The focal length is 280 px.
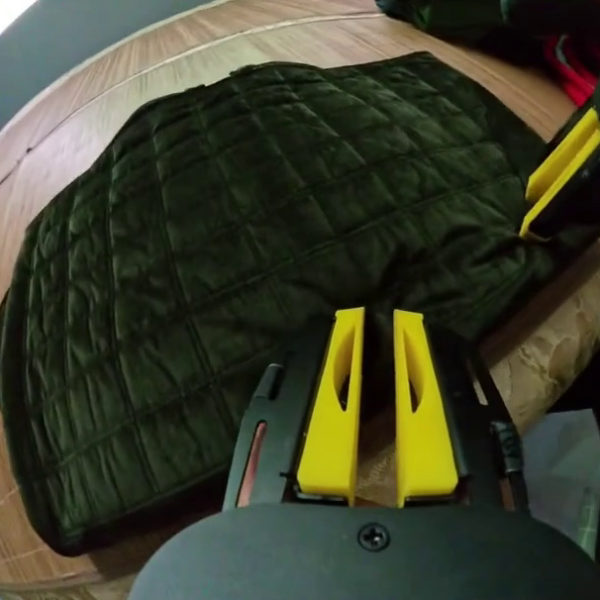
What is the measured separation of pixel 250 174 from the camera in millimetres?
218

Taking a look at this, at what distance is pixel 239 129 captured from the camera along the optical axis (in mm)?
246

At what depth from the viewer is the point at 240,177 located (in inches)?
8.59

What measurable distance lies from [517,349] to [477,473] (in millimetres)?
177

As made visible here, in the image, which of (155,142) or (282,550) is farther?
(155,142)

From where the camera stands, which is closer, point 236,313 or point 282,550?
point 282,550

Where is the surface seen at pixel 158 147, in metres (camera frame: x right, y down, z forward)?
(-0.154, -0.156, 0.256)

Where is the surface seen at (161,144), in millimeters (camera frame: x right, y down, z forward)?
(-152, -159, 257)

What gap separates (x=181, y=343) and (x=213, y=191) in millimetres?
122

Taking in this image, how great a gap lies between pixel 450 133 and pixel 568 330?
224mm

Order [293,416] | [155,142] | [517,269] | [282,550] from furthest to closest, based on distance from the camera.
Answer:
1. [155,142]
2. [517,269]
3. [293,416]
4. [282,550]

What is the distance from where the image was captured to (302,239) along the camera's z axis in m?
0.182

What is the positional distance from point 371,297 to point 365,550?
134 millimetres

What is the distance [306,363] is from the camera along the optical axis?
0.096 m

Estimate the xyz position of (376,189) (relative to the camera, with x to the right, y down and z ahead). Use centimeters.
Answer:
(5.4, -8.3, 19.4)

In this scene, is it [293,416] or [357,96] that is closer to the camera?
[293,416]

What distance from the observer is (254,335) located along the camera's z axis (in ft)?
0.516

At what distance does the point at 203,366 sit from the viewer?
6.07 inches

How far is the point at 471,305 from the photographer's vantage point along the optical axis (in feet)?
0.510

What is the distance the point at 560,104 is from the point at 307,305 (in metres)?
0.721

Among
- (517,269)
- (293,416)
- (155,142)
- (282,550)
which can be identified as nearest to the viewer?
(282,550)

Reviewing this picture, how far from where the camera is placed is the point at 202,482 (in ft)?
0.415

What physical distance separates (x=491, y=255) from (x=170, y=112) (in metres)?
0.371
